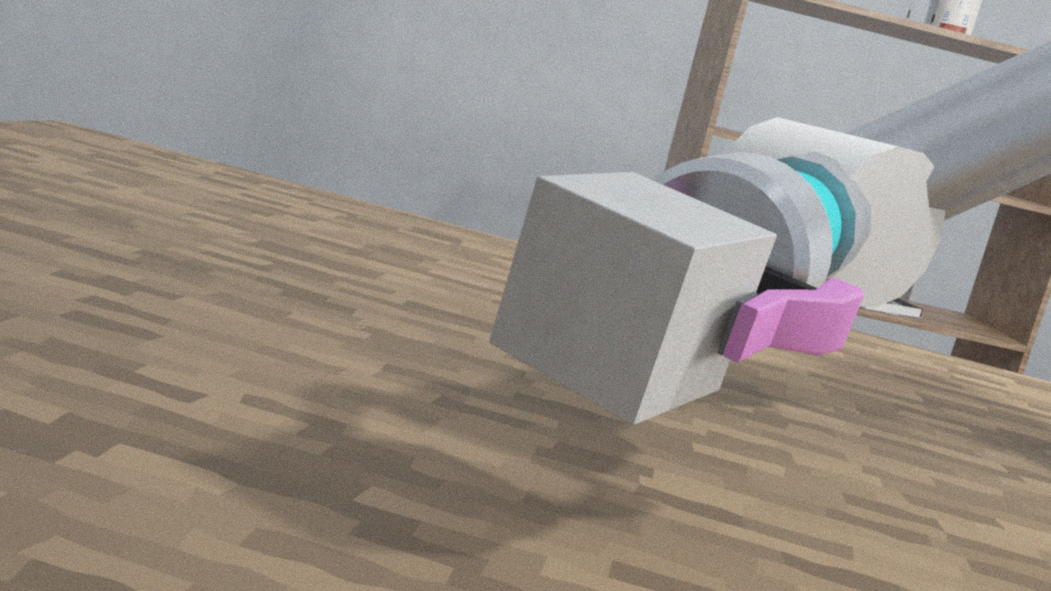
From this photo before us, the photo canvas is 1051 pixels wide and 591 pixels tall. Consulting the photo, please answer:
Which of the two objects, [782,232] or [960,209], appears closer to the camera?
[782,232]

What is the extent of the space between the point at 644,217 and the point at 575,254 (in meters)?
0.024

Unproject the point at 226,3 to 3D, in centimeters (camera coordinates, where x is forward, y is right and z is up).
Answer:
(373.1, -101.3, 98.8)

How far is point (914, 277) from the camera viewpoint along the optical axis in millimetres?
564

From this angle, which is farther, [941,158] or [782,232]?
[941,158]

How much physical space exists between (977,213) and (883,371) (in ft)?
11.983

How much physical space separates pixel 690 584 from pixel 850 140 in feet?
0.939

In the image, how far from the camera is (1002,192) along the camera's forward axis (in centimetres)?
56.8

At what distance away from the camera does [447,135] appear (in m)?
3.882

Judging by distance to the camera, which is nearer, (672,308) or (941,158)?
(672,308)

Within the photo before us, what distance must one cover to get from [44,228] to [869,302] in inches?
17.07

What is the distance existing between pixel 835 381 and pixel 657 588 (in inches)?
14.58

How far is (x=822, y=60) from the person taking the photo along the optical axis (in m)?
3.911

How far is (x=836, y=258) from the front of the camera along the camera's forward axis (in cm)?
51.3

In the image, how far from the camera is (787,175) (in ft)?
1.402

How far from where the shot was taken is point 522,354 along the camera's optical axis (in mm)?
350

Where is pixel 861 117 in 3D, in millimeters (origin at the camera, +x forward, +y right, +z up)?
(3967, 1210, 640)

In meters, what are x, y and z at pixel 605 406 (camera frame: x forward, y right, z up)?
(0.334, 0.024, -0.034)

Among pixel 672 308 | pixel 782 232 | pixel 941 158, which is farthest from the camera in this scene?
pixel 941 158

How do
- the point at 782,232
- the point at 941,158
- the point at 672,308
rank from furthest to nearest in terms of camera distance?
the point at 941,158, the point at 782,232, the point at 672,308

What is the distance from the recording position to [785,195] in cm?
40.7

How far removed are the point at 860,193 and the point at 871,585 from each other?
8.33 inches

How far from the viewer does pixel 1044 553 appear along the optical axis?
1.489 ft
